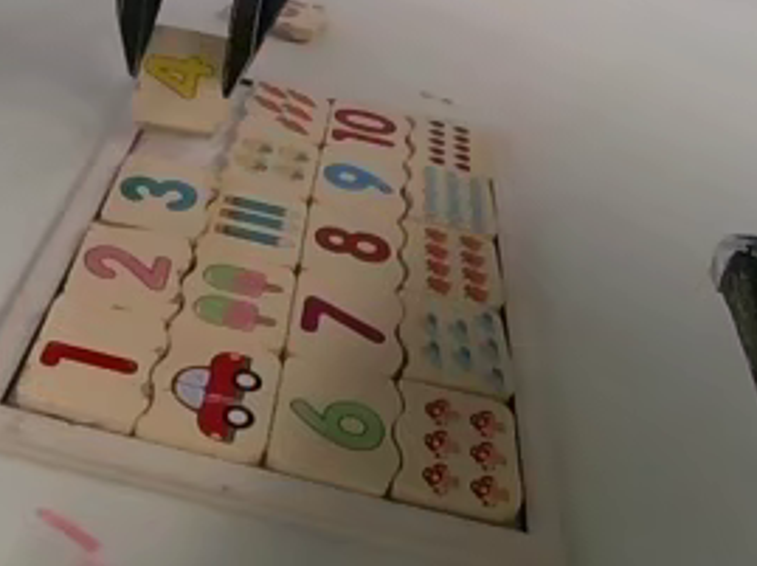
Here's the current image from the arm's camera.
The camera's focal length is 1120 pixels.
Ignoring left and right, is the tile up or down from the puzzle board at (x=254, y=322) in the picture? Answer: down
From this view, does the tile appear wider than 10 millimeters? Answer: yes
